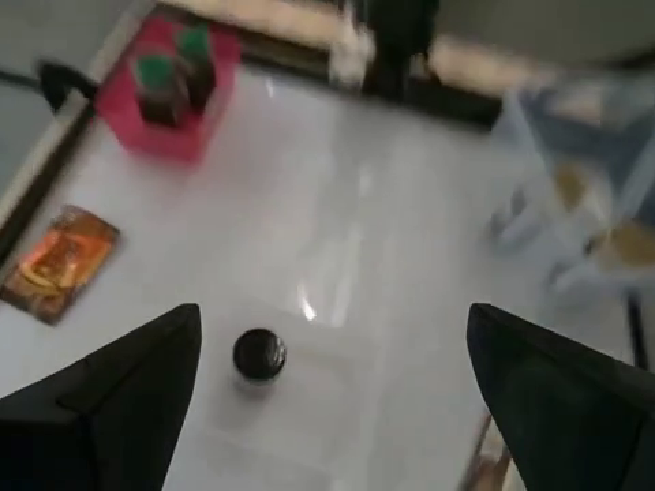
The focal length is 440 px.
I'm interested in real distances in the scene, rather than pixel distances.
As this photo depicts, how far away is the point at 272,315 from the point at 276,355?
0.130 metres

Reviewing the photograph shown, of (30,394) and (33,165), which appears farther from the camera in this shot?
(33,165)

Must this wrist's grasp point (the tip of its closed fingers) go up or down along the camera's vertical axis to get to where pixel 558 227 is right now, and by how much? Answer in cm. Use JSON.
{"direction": "up", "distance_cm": 3.7}

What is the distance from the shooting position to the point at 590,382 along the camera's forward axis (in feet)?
0.231

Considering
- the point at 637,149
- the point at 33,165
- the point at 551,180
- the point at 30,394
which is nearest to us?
the point at 30,394

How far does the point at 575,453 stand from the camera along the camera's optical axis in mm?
74

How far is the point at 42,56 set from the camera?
1.700 metres

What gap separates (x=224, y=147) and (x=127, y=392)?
550 mm

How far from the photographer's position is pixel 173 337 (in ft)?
0.281

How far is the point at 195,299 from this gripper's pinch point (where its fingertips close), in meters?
0.402

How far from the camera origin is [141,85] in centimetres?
48.8

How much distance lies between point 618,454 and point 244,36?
734 millimetres

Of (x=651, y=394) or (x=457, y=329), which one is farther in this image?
(x=457, y=329)

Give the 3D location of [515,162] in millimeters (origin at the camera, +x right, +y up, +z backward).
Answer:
(273, 121, -666)

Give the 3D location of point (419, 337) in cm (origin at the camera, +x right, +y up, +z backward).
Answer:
(10.4, -10.5, -51.0)

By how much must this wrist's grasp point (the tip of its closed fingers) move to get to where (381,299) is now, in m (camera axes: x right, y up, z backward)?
(0.059, -0.043, -0.413)

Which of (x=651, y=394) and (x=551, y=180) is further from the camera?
(x=551, y=180)

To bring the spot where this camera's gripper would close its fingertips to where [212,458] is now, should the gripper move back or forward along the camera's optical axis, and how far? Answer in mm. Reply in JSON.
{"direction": "forward", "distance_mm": 302}

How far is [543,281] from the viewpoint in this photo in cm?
57.5

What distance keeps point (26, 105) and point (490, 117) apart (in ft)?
5.489

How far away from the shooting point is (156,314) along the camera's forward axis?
0.465 meters

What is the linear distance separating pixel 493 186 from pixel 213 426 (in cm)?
48.0

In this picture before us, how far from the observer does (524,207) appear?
0.521m

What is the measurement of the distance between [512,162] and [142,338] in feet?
2.207

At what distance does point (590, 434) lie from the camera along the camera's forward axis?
0.232 ft

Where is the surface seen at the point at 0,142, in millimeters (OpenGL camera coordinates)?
(-1162, 367, -1483)

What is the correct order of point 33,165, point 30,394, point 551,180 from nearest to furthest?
point 30,394
point 551,180
point 33,165
